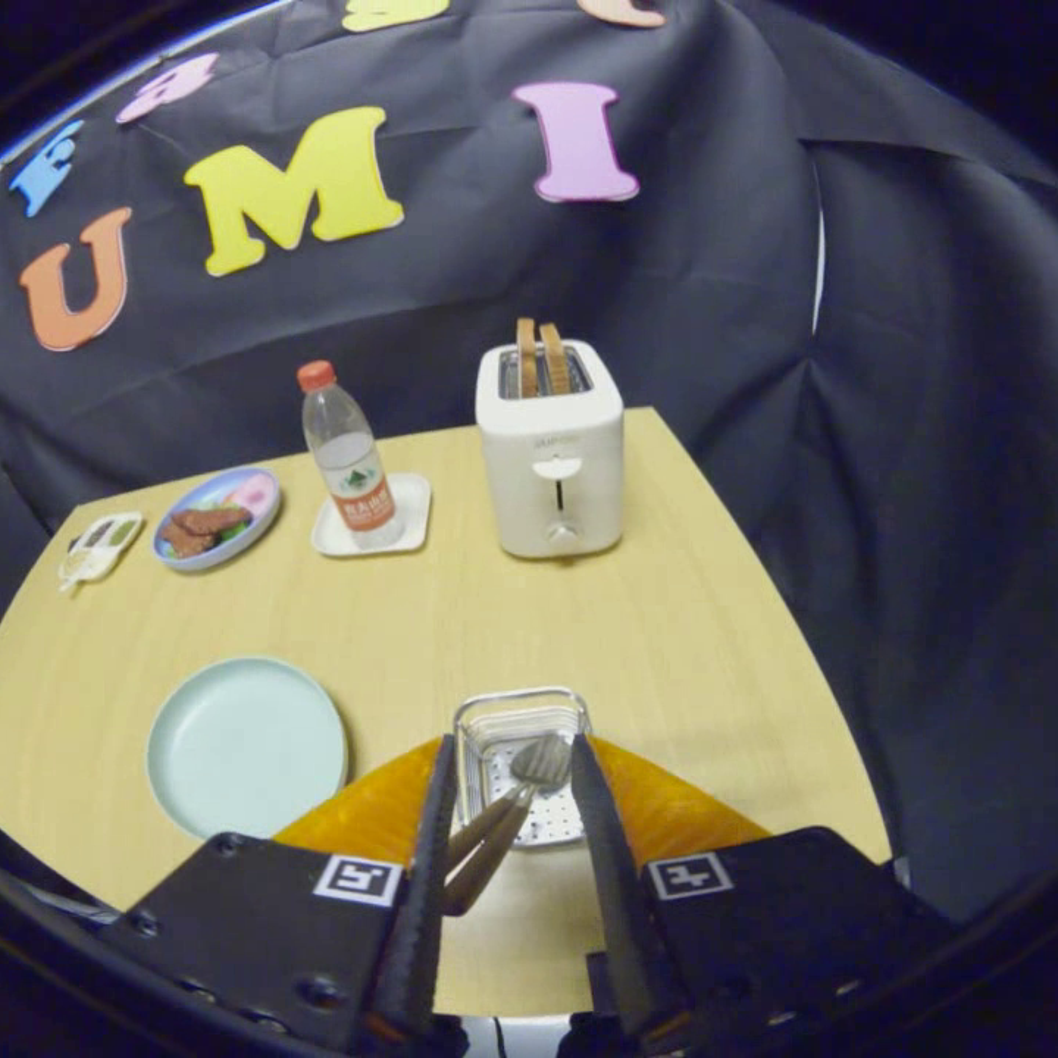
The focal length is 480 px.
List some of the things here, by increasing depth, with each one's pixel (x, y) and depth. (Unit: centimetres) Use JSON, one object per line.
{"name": "light green plate", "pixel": [250, 745], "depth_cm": 31.7}
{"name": "white toaster", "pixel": [554, 460], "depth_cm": 36.0}
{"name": "plastic water bottle", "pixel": [337, 431], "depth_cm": 39.3}
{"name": "white divided dish", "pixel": [412, 494], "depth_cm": 56.1}
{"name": "blue oval plate", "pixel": [257, 490], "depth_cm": 59.9}

